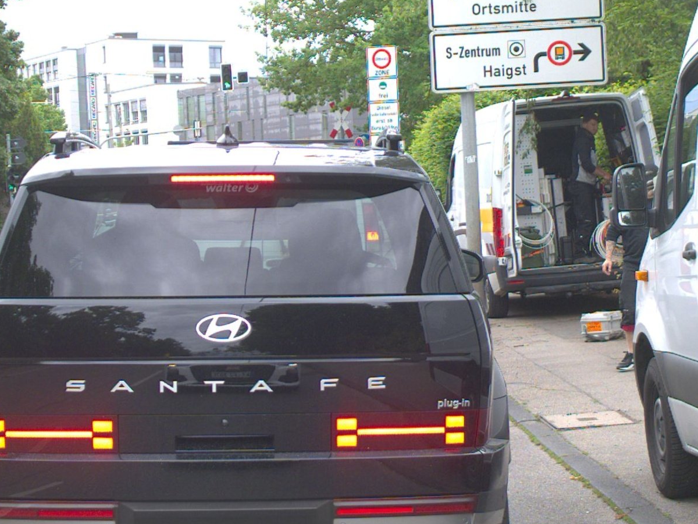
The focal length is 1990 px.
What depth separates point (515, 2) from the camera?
22.9 metres

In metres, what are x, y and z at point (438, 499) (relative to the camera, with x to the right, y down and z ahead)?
(0.27, 0.72, 6.11)

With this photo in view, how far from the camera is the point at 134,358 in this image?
610 centimetres

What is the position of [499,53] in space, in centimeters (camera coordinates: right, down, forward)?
(173, -238, 2293)

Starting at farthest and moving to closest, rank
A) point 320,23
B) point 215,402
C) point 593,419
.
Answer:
point 320,23
point 593,419
point 215,402

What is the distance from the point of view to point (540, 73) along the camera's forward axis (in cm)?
2285

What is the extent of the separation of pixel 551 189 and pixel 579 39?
1774 millimetres

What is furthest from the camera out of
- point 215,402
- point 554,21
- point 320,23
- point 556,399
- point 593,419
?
point 320,23

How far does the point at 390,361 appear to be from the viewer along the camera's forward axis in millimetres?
6006

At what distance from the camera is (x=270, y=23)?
62.6m

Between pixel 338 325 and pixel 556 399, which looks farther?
pixel 556 399

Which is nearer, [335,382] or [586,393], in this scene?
[335,382]

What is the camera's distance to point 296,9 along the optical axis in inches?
2440

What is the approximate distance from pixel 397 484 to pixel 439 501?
200 mm

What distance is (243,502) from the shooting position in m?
5.95

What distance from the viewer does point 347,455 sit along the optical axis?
6026 mm

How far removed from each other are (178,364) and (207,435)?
1.61ft

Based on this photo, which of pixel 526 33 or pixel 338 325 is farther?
pixel 526 33

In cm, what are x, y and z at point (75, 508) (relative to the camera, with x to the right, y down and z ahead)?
(-83, 75, 608)

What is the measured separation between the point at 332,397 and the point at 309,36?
5672 cm

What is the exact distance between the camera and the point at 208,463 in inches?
236

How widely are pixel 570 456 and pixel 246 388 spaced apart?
5.99 meters

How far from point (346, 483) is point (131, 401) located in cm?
69
